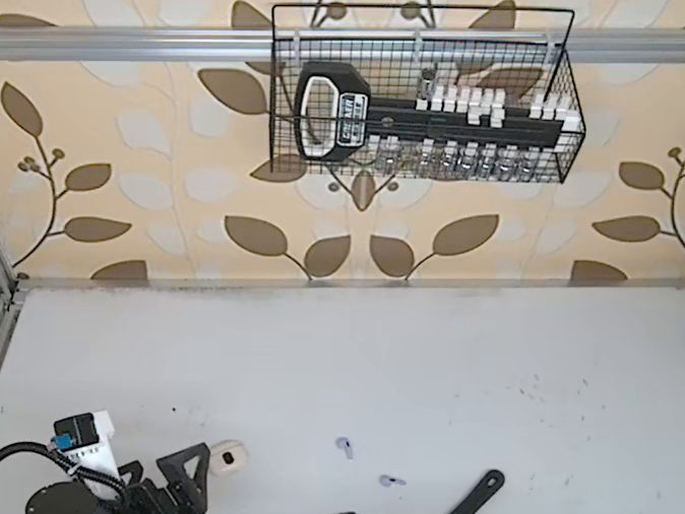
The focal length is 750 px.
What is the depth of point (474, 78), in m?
0.954
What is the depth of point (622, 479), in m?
0.997
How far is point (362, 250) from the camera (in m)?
1.213
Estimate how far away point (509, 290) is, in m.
1.217
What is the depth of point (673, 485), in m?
0.992
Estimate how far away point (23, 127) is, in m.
1.045
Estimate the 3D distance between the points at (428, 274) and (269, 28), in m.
0.500
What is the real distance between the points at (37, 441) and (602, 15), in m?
0.823
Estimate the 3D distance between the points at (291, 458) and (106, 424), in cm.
35.5
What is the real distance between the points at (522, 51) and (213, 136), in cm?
41.8
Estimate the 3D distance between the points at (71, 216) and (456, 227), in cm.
60.2
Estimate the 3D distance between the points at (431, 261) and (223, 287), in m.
0.346
